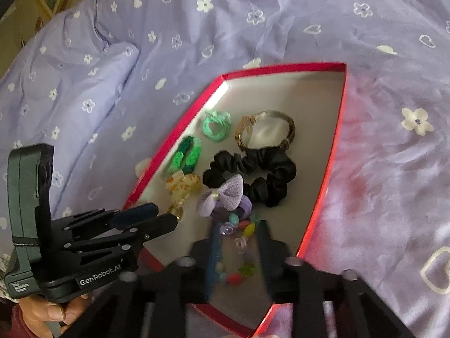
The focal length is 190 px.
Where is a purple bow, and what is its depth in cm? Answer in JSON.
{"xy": [224, 196], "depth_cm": 14.8}
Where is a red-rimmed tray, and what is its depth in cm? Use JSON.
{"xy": [330, 161], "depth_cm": 12.1}
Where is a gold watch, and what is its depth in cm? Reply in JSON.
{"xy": [264, 130], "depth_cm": 21.1}
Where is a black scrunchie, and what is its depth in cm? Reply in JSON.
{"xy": [262, 174], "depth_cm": 16.8}
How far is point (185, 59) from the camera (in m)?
0.408
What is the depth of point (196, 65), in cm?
38.1
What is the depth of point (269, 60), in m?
0.290
